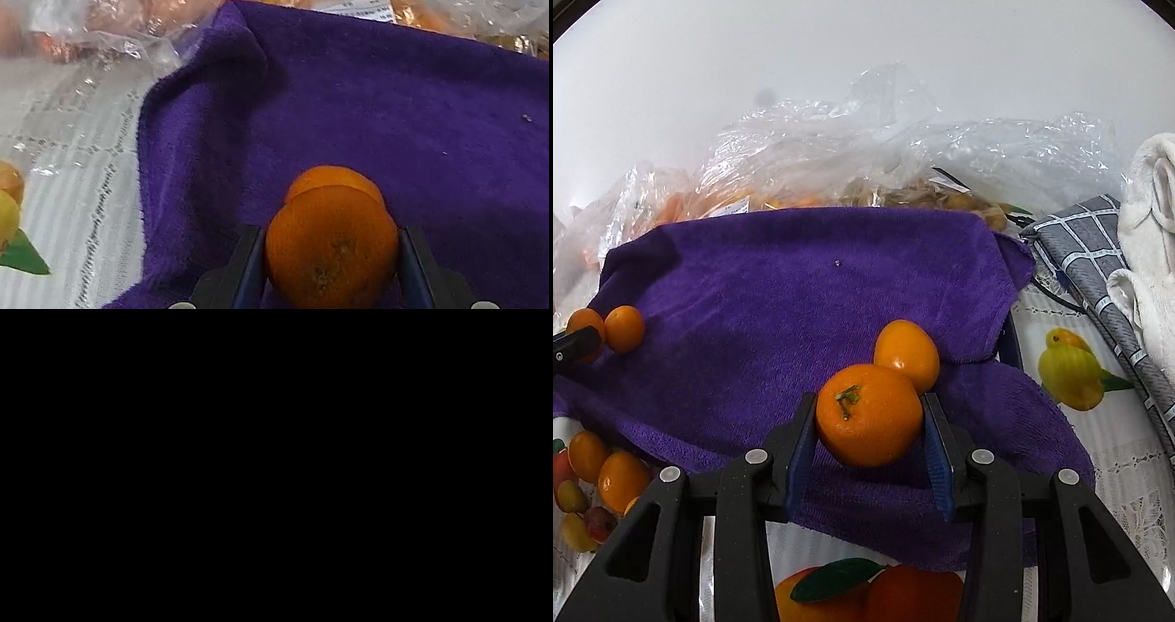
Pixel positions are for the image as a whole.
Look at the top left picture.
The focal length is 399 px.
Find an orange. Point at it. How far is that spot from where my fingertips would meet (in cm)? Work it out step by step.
Where the fingertips would meet: pixel (331, 239), depth ≈ 13.1 cm
Orange: pixel (332, 251), depth ≈ 10.1 cm
Forward = object depth − fingertip depth = 10.1 − 13.1 = -3.0 cm
Right of the fingertips ≈ 0.0 cm
Down from the fingertips ≈ -0.5 cm
Total distance = √(forward² + right² + down²) = √((-3.0)² + 0.0² + (-0.5)²) = 3.0 cm
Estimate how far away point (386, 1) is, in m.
0.267
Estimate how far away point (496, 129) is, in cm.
24.8
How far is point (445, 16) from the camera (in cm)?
27.4
